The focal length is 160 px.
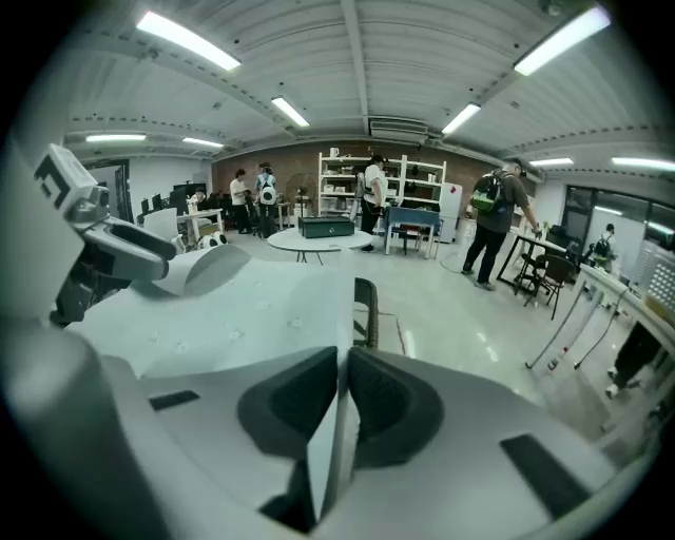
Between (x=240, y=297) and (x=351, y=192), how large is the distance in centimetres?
399.7

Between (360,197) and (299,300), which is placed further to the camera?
(360,197)

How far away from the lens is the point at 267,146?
3791mm

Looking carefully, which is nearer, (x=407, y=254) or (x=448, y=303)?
(x=448, y=303)

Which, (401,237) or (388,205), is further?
(401,237)

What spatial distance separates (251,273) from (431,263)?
262.5 cm

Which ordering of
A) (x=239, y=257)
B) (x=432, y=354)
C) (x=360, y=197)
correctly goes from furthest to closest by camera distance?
(x=360, y=197) → (x=432, y=354) → (x=239, y=257)

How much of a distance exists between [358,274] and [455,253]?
7.997ft

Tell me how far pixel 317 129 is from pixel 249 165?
2.48 meters

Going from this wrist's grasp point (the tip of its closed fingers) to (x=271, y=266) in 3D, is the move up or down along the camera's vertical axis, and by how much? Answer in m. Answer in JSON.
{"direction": "up", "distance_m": 0.059}

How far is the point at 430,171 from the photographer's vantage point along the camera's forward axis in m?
3.34

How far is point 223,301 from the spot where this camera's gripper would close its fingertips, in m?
0.28

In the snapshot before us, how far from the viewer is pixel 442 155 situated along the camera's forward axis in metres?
3.28

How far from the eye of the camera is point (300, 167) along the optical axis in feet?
13.34

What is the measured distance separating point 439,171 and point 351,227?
4066 mm

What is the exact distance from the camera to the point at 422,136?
9.431 feet

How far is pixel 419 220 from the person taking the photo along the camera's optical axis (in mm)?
2258

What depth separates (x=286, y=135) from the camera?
3648 mm

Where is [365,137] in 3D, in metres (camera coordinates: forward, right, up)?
(3.442, 0.568, 3.412)

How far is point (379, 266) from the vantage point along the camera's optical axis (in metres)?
2.20

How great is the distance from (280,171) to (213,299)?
5193 millimetres

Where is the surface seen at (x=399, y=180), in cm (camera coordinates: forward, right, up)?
(333.0, 129.4, 204.6)

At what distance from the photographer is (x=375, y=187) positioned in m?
2.06

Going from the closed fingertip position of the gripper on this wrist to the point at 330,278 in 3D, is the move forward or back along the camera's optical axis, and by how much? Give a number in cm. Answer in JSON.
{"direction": "forward", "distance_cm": 23.8}

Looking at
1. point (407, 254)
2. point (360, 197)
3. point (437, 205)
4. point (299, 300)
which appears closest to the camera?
point (299, 300)

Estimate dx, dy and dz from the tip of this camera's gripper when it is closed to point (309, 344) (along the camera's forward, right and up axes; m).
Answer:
(0.088, -0.038, -0.046)

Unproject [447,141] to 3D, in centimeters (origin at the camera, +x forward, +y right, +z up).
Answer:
(299.4, 266.5, 325.1)
